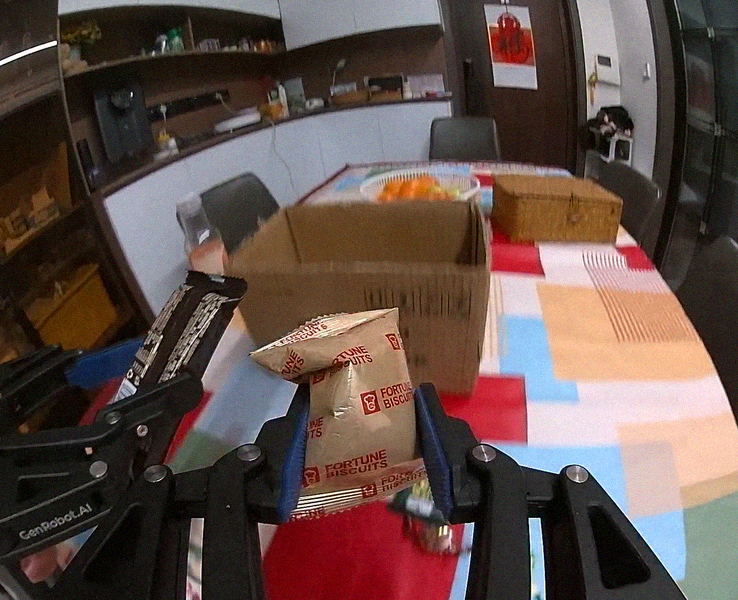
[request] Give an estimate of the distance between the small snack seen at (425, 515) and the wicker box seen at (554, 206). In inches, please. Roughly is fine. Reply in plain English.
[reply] They're about 21 in apart.
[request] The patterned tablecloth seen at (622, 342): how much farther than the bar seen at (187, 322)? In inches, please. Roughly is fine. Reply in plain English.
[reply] Depth difference is 7 in.
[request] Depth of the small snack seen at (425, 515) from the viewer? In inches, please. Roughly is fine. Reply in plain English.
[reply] Estimated at 8 in.
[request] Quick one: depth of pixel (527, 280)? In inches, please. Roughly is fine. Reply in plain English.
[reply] 18 in.
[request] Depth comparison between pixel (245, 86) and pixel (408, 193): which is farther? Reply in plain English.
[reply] I think pixel (245, 86).
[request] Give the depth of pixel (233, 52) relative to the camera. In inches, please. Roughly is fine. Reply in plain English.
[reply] Roughly 52 in from the viewpoint.
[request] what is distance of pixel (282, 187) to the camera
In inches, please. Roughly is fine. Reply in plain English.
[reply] Approximately 65 in.
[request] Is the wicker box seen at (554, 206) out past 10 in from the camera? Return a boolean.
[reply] True
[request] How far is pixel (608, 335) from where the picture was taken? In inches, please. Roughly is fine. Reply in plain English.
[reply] Depth: 13 in.
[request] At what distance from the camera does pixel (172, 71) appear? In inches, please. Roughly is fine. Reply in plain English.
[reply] Roughly 46 in from the viewpoint.
